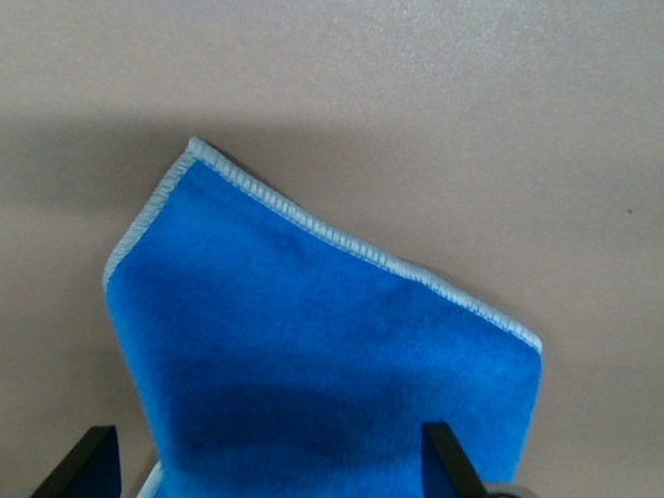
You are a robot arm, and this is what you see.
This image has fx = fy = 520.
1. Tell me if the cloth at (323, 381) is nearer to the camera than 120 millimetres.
No
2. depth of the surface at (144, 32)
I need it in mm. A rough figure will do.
164
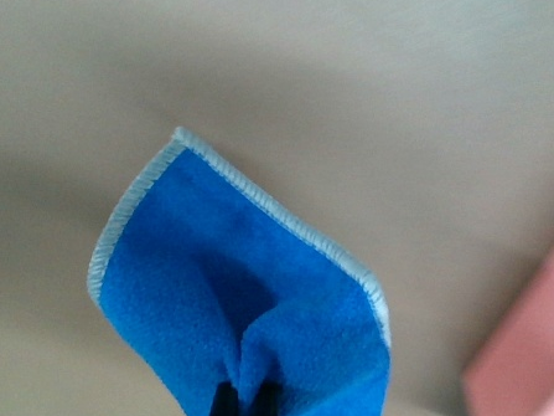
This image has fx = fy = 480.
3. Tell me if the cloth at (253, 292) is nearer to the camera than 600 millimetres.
Yes
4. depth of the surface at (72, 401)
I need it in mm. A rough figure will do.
433
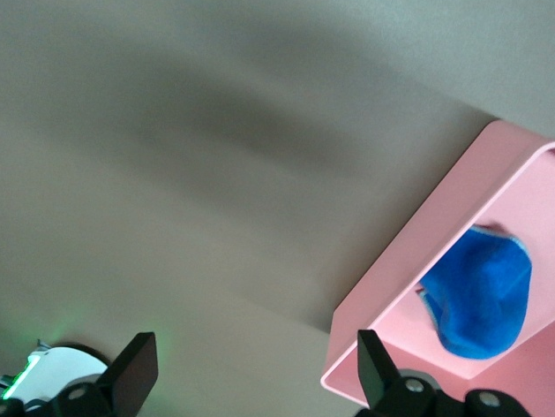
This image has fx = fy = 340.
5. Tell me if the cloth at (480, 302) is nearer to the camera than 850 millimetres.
Yes
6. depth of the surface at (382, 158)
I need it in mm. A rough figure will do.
345
